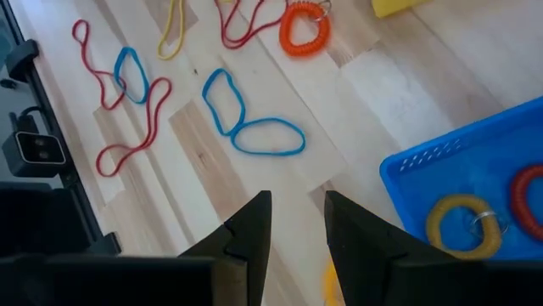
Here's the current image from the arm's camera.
### how much further does the gripper need to advance to be level with the blue bin at [462, 184]
96 mm.

### Tell me the sideways offset of the blue bin at [462, 184] relative to the end effector.
Right 138 mm.

